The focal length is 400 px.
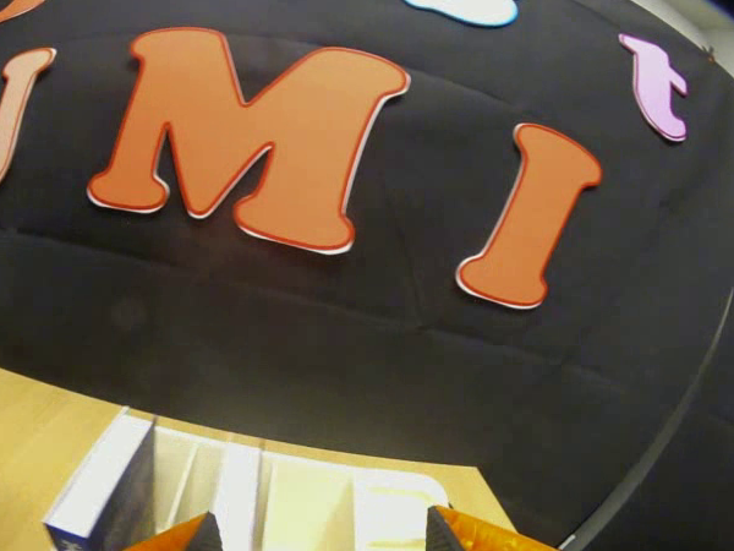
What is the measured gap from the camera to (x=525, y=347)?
59.6cm

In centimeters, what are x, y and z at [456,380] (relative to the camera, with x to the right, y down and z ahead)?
(14.8, 18.4, 60.4)

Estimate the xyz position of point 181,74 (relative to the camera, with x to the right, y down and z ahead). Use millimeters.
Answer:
(-211, -301, 398)

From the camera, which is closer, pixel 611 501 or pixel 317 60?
pixel 317 60

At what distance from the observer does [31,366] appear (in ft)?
1.651

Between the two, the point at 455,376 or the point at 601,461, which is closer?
the point at 455,376

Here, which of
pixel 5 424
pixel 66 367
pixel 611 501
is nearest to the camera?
pixel 5 424

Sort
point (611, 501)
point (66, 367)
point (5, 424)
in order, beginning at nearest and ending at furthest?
point (5, 424), point (66, 367), point (611, 501)

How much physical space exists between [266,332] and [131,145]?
34.9cm

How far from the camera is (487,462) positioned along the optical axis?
68.2 cm

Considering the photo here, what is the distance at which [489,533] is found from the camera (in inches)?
4.05

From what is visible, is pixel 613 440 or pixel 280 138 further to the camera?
pixel 613 440

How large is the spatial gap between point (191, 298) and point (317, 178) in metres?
0.251

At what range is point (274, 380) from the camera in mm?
570

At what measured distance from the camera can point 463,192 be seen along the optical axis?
19.63 inches

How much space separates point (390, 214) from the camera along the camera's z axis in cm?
49.6

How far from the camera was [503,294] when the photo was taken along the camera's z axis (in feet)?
1.824

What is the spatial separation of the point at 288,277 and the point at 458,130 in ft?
1.026

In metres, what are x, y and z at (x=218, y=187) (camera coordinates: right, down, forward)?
(-0.176, -0.128, 0.453)

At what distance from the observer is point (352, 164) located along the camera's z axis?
466 mm

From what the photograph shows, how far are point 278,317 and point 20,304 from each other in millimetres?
448

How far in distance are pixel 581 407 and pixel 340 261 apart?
22.34 inches

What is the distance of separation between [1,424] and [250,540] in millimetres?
532
